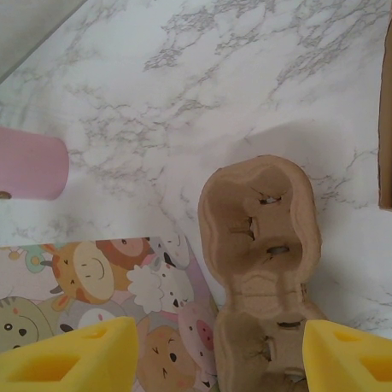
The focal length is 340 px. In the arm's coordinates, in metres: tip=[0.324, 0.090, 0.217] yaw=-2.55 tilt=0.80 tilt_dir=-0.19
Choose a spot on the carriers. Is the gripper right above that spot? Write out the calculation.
Carriers: at (260, 228)
Going straight down, the gripper lands at: (379, 273)
Gap right in the picture: about -0.097 m
Gap up in the picture: about 0.036 m
Picture right, in the arm's axes = (cos(yaw), sin(yaw)) = (cos(-2.55), sin(-2.55)) = (-0.830, -0.558)
Picture up, in the arm's axes = (-sin(yaw), cos(yaw)) = (0.558, -0.830)
Move = gap right * picture right + gap up * picture up = -0.097 * (-0.830, -0.558) + 0.036 * (0.558, -0.830) = (0.101, 0.024) m
Target = tip + move = (0.324, 0.090) + (0.101, 0.024) = (0.425, 0.114) m
Distance to move = sqrt(0.101^2 + 0.024^2) = 0.104 m
Lined up (within 0.02 m)? 0.104 >= 0.02, so no
